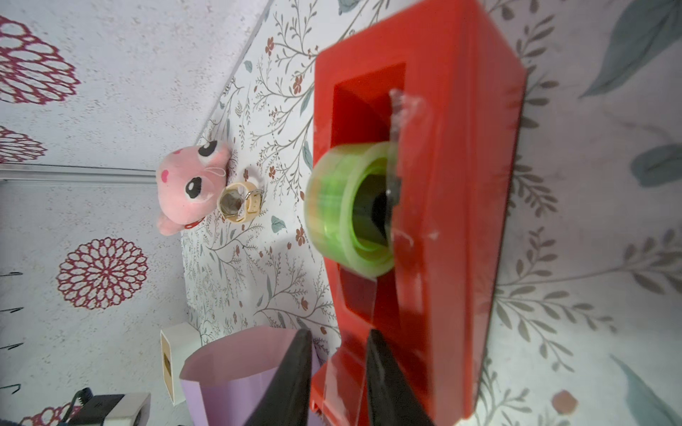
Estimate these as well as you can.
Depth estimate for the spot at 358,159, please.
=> 7.1 cm
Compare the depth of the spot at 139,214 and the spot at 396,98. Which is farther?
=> the spot at 139,214
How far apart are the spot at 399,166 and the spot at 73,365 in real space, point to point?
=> 88.3 cm
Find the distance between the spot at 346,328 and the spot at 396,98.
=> 9.6 cm
